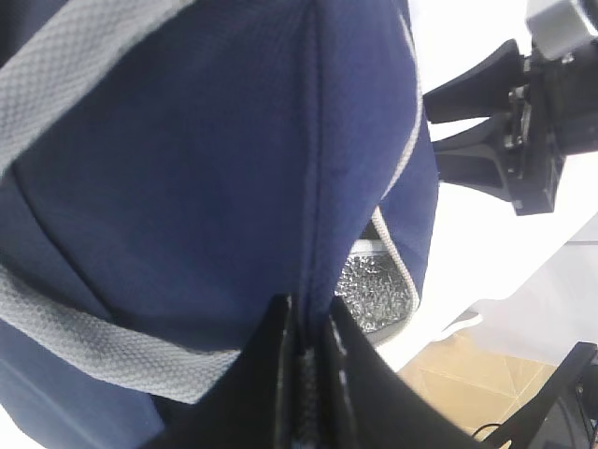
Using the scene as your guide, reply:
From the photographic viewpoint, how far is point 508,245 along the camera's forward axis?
21.47 inches

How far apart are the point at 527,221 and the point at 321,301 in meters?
0.536

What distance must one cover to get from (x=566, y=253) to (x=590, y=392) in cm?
43.1

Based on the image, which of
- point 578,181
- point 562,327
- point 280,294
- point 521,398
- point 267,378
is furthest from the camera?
point 521,398

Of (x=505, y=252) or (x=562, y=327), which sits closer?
(x=505, y=252)

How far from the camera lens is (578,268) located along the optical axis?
0.938 m

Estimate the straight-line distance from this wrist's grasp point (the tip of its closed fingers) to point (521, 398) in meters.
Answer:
2.007

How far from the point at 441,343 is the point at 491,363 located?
0.928ft

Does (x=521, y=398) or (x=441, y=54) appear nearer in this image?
(x=441, y=54)

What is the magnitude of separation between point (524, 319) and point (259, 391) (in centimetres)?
133.2

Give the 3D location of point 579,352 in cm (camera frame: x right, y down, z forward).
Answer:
(36.9, 18.7, 61.0)

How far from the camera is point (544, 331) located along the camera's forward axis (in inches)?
47.37

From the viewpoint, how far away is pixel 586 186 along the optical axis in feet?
2.172

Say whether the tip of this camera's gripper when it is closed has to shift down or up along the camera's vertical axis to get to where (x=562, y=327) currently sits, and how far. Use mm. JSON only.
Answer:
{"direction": "down", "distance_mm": 250}

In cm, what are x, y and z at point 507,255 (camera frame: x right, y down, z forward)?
(24.5, 5.4, 54.3)

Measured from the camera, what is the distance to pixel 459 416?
1606 millimetres

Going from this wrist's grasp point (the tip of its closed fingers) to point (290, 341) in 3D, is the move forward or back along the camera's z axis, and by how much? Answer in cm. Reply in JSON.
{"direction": "back", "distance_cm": 2.6}

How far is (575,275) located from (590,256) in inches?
3.13

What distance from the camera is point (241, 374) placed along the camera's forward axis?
80 millimetres

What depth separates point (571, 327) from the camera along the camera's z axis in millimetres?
1094

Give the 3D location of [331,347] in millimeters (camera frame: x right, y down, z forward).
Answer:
(6, 27, 90)

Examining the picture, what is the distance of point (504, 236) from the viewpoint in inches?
21.27

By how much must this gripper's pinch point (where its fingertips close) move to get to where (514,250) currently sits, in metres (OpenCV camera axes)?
(0.253, 0.013, 0.431)

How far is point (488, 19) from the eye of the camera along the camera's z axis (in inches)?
21.01

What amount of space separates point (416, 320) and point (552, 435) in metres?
0.265

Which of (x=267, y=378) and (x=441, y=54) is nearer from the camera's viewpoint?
(x=267, y=378)

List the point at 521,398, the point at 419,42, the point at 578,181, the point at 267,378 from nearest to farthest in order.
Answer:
1. the point at 267,378
2. the point at 419,42
3. the point at 578,181
4. the point at 521,398
